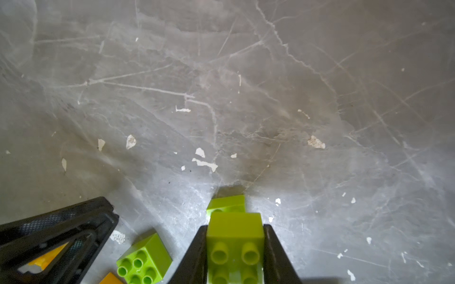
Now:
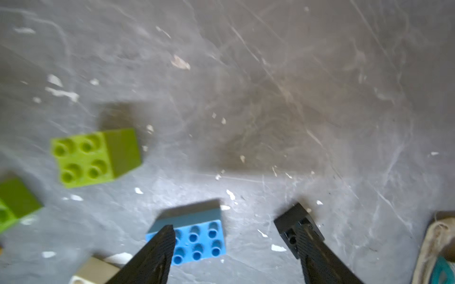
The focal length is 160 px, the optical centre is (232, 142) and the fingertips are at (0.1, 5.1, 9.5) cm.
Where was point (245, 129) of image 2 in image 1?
[375, 210]
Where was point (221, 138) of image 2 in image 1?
[348, 217]
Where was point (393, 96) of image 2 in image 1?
out of view
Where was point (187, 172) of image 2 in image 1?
[308, 247]
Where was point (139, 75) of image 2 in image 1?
[275, 151]
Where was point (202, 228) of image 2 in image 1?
out of view
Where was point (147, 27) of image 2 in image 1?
[289, 110]
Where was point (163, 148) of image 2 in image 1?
[288, 221]
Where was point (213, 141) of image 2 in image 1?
[339, 219]
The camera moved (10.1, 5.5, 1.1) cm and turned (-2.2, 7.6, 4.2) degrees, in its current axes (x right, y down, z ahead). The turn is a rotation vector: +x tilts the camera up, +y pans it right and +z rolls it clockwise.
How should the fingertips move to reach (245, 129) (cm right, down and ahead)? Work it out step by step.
Match in image 1: (375, 210)
Lens distortion: small
With the camera's turn undone = (375, 210) rotated by (2.2, -7.6, -4.2) degrees = (343, 188)
Shift in x = 343 - 245 = 98 px
Pixels from centre = 343 - 232 = 111 px
Depth = (focal length * move right - pixels from centre * move ahead) / shift = (160 * 10.1 - 111 * 1.1) / 98 = (1616 - 122.1) / 98 = 1493.9 / 98 = 15.2 cm
Right of the camera = (x - centre x) * depth / focal length = (245 - 232) * 15.2 / 160 = 1.2 cm
Down from the camera = (y - centre y) * depth / focal length = (129 - 142) * 15.2 / 160 = -1.2 cm
From the fingertips = (right, down, depth) - fingertips = (1.2, -1.2, 15.2) - (0.1, 5.1, 9.5) = (1.1, -6.3, 5.7) cm
Between the fingers? no
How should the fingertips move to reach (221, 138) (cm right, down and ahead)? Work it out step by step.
Match in image 1: (348, 217)
Lens distortion: small
With the camera's turn undone = (348, 217) rotated by (2.2, -7.6, -4.2) degrees = (321, 197)
Shift in x = 321 - 221 = 100 px
Pixels from centre = 321 - 232 = 89 px
Depth = (focal length * move right - pixels from centre * move ahead) / shift = (160 * 10.1 - 89 * 1.1) / 100 = (1616 - 97.9) / 100 = 1518.1 / 100 = 15.2 cm
Right of the camera = (x - centre x) * depth / focal length = (221 - 232) * 15.2 / 160 = -1.0 cm
Down from the camera = (y - centre y) * depth / focal length = (138 - 142) * 15.2 / 160 = -0.4 cm
From the fingertips = (right, down, depth) - fingertips = (-1.0, -0.4, 15.2) - (0.1, 5.1, 9.5) = (-1.1, -5.5, 5.7) cm
Between the fingers? no
